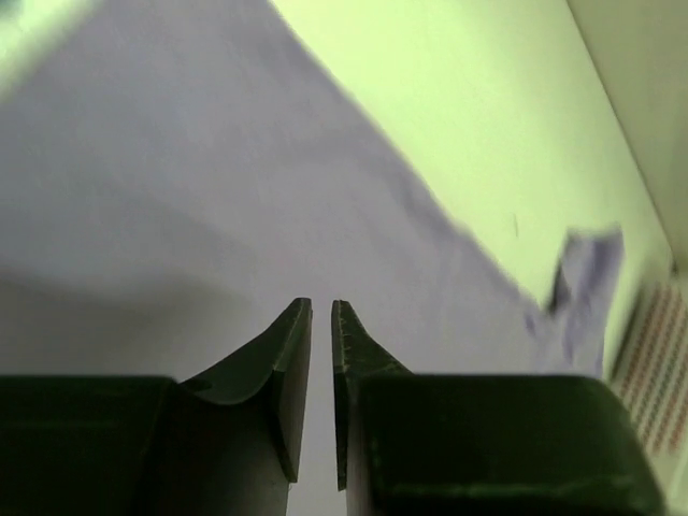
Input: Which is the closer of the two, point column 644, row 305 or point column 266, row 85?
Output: point column 266, row 85
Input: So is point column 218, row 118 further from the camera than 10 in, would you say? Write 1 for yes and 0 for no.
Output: 0
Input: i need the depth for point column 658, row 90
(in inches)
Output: 14.7
